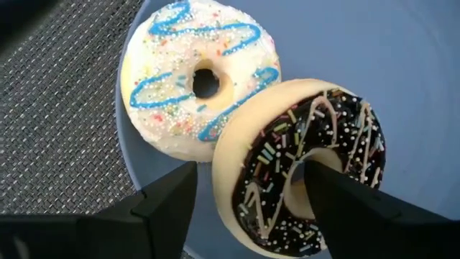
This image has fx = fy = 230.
Which horizontal and vertical shift centers the end effector on the white donut seen at (201, 79)?
a. left 26 mm / down 39 mm
b. left 26 mm / up 39 mm
c. right 26 mm / up 39 mm
d. right 26 mm / down 39 mm
Answer: b.
Along the approach axis only, how far from the fingertips to the white donut seen at (201, 79)?
a. 104 mm
b. 15 mm
c. 29 mm
d. 55 mm
Answer: c.
